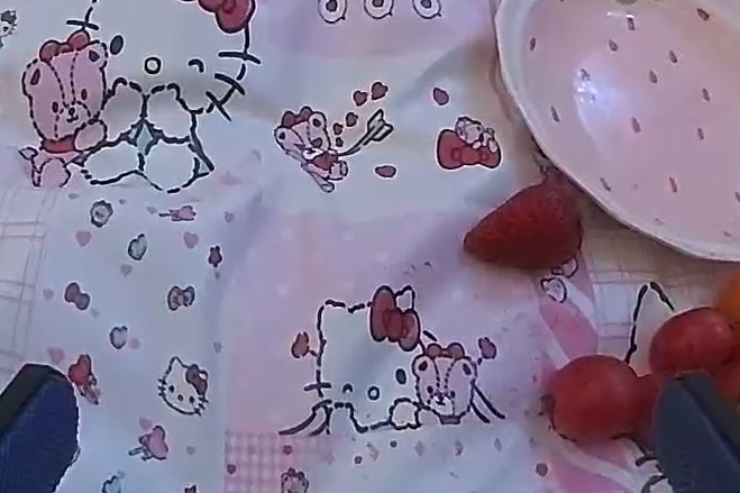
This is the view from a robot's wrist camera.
which is deeper the red strawberry at (536,229) or the pink strawberry-print plate at (648,82)
=> pink strawberry-print plate
How long is the red strawberry at (536,229) from one end to the other, in centimetres? A rough figure will do. Number only.
=> 4
I'd like to know the width of the red strawberry at (536,229). (in centimetres) A rough figure will do. Number only.
=> 3
